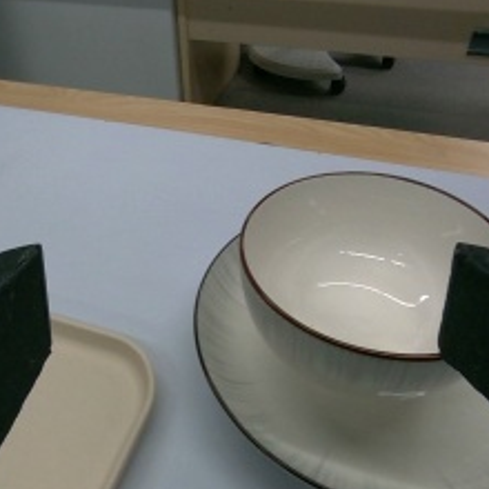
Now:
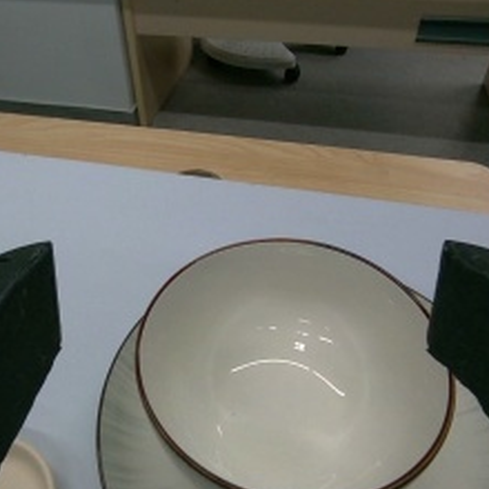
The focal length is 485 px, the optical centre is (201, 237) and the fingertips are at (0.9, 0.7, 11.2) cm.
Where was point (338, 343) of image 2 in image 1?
[411, 267]
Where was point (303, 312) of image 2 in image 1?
[379, 239]
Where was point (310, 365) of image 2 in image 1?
[383, 289]
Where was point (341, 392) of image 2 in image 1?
[410, 304]
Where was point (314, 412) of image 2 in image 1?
[387, 325]
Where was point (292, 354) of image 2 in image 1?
[367, 277]
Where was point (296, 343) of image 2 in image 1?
[372, 267]
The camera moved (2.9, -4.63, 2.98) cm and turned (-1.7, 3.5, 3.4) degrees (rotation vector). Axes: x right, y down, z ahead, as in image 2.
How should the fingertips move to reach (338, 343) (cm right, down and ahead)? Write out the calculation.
Same point in image 1: (411, 267)
Lens distortion: small
Corrected for the turn = (411, 267) rotated by (1.7, -3.5, -3.4) degrees = (377, 241)
Disparity in y = 241 - 343 = -102 px
Pixels from centre = 241 - 237 = 4 px
Depth = (focal length × move down - pixels from centre × move ahead) / disparity = (485 × (-4.63) - 4 × 2.98) / (-102) = (-2245.55 - 11.92) / (-102) = -2257.47 / (-102) = 22.1 cm
Right of the camera = (x - centre x) × depth / focal length = (338 - 201) × 22.1 / 485 = 6.2 cm
Down from the camera = (y - centre y) × depth / focal length = (343 - 237) × 22.1 / 485 = 4.8 cm
From the fingertips = (right, down, depth) - fingertips = (6.2, 4.8, 22.1) - (0.9, 0.7, 11.2) = (5.3, 4.1, 10.9) cm
Between the fingers? no
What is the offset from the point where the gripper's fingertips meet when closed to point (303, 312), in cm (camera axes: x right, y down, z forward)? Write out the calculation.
Same point in image 1: (379, 239)
Lens distortion: small
Corrected for the turn = (379, 239) rotated by (1.7, -3.5, -3.4) degrees = (346, 215)
Disparity in y = 215 - 312 = -97 px
Pixels from centre = 215 - 237 = -22 px
Depth = (focal length × move down - pixels from centre × move ahead) / disparity = (485 × (-4.63) - (-22) × 2.98) / (-97) = (-2245.55 - (-65.56)) / (-97) = -2179.99 / (-97) = 22.5 cm
Right of the camera = (x - centre x) × depth / focal length = (303 - 201) × 22.5 / 485 = 4.7 cm
Down from the camera = (y - centre y) × depth / focal length = (312 - 237) × 22.5 / 485 = 3.5 cm
From the fingertips = (right, down, depth) - fingertips = (4.7, 3.5, 22.5) - (0.9, 0.7, 11.2) = (3.8, 2.8, 11.3) cm
Between the fingers? no
